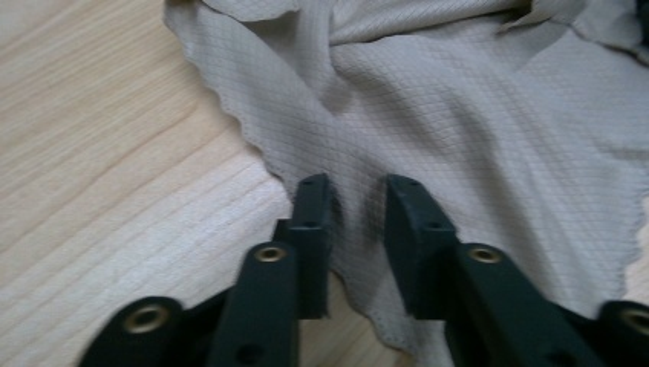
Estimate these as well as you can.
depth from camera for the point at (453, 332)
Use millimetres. Roughly 69 millimetres
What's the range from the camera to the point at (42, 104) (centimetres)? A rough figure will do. Roughly 13 centimetres
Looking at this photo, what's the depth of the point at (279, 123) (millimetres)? Roughly 106 millimetres
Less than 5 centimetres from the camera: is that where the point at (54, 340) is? No
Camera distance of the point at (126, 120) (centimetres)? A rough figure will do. Roughly 13 centimetres
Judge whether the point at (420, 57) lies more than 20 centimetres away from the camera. No
